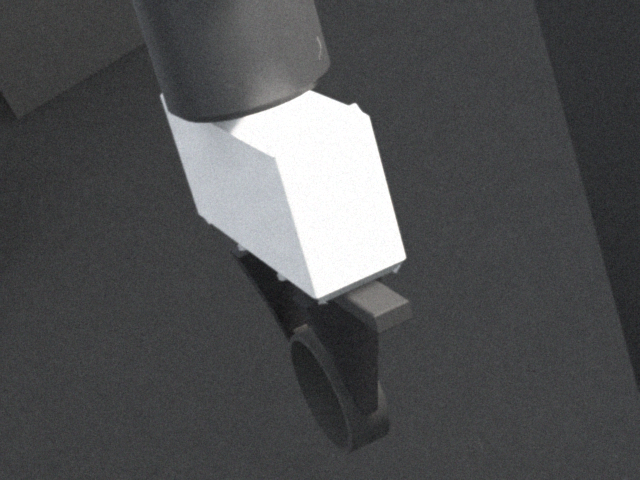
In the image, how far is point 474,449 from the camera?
67.35 inches

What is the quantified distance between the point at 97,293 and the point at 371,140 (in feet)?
6.209

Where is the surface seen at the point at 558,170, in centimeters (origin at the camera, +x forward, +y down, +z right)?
(205.9, -10.8, 36.9)

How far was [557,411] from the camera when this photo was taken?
1.712m

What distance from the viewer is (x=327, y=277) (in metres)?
0.372

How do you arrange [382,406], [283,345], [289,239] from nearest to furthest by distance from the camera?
[289,239], [382,406], [283,345]

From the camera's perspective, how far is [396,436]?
1770 millimetres

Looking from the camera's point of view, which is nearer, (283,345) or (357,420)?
(357,420)

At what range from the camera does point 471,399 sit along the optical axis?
1.775m

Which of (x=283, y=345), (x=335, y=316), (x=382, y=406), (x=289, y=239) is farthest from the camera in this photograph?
(x=283, y=345)

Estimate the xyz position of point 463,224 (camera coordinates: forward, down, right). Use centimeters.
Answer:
(203.9, -2.4, 22.0)

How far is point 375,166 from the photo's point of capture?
14.53 inches

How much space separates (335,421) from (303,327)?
0.034 metres

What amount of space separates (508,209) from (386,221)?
167.7cm

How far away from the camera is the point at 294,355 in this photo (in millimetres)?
453

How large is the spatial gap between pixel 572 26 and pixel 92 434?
1.427 metres

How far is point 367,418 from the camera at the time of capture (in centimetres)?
42.5

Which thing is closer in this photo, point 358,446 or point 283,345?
point 358,446

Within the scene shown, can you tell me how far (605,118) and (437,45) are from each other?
174.4cm

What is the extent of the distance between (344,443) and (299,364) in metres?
0.032

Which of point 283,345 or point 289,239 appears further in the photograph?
point 283,345

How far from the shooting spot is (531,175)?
2.071m

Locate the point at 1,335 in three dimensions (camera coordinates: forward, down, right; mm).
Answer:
(2218, 159, -531)
